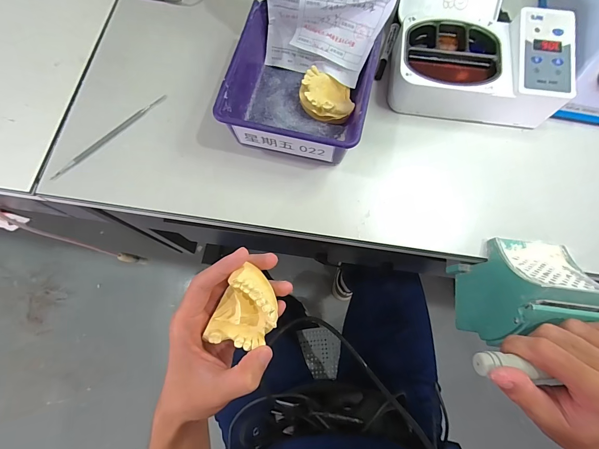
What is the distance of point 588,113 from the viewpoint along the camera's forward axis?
0.362 metres

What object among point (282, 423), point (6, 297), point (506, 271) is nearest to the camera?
point (506, 271)

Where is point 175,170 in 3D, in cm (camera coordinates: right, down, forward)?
(-15.2, -6.6, 36.2)

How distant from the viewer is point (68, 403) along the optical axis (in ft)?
3.407

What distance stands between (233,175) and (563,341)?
34.5cm

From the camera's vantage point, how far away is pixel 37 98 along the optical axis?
393mm

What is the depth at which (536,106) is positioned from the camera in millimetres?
341

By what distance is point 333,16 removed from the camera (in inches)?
13.83

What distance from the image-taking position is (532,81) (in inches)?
12.73

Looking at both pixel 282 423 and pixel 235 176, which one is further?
pixel 282 423

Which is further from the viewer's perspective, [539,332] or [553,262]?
[553,262]

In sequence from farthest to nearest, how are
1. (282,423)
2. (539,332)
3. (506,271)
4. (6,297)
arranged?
(6,297) → (282,423) → (506,271) → (539,332)

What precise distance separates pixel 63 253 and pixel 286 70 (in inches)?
48.44

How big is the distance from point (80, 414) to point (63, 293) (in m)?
0.435

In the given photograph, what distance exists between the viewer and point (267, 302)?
0.787 ft

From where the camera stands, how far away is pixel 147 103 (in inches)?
15.25

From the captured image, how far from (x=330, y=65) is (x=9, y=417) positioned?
1.483m

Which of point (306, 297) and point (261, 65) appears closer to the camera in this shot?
point (261, 65)

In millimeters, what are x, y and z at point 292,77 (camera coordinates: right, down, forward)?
(-9, -195, 394)

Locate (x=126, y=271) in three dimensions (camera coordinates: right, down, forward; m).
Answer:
(-0.699, 0.188, 1.194)

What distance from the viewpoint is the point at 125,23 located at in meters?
0.420

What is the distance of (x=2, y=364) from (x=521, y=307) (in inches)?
60.81

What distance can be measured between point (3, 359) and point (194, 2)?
1366 mm
